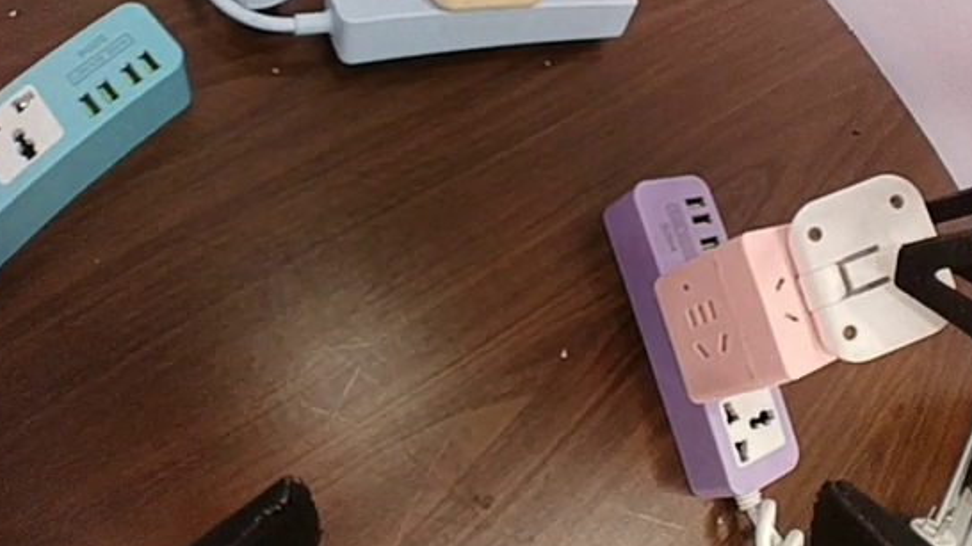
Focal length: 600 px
If you covered the left half of this photo with your hand, would most of the teal strip seen at (x=63, y=123) still be visible?
A. yes B. no

B

If motion from the teal strip seen at (x=63, y=123)'s position to the plug seen at (x=864, y=267)'s position continued one more equal step, would it end up to the left or right of the plug seen at (x=864, y=267)?
A. right B. left

A

